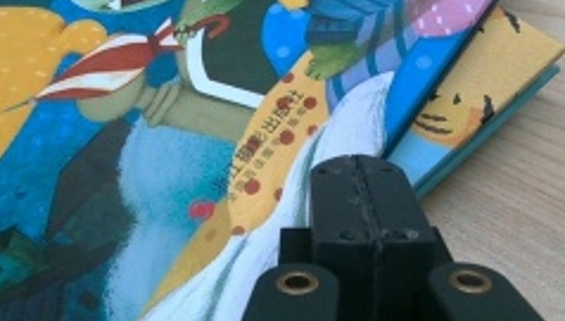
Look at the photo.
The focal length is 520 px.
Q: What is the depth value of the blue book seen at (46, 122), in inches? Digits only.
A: 5.7
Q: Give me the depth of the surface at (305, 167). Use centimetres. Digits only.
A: 11.1
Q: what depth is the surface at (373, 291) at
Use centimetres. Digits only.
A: 7.4
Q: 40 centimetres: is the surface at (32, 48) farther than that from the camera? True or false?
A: false
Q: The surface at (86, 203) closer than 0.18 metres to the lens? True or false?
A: true
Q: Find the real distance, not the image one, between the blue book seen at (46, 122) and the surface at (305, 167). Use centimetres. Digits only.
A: 7.9
